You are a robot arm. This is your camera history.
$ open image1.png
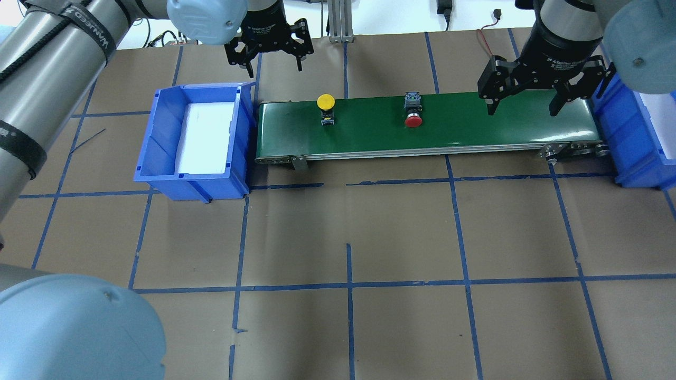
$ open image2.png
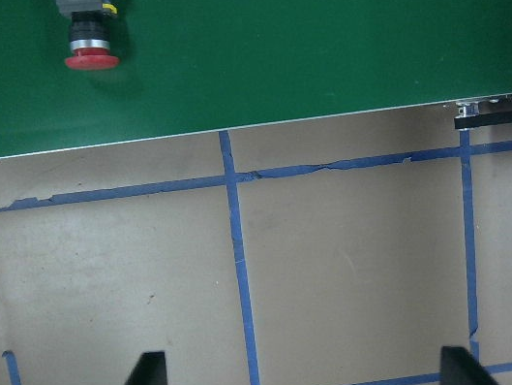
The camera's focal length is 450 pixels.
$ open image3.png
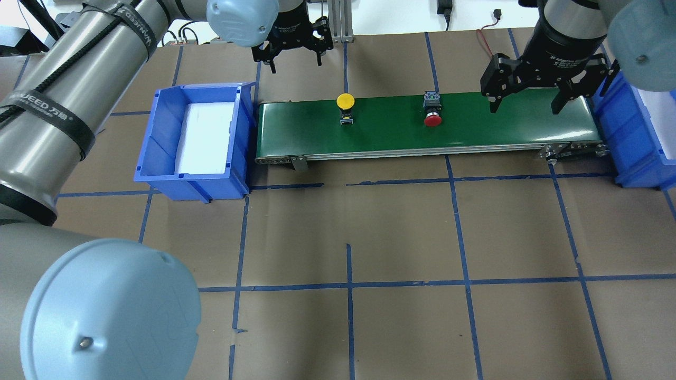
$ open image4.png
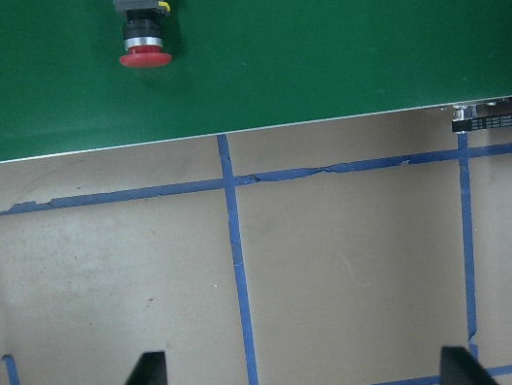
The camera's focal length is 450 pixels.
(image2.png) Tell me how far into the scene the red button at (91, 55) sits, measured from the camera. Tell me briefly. That's 13.3 inches.
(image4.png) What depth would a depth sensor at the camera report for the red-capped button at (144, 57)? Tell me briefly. The red-capped button at (144, 57) sits about 13.4 inches away.
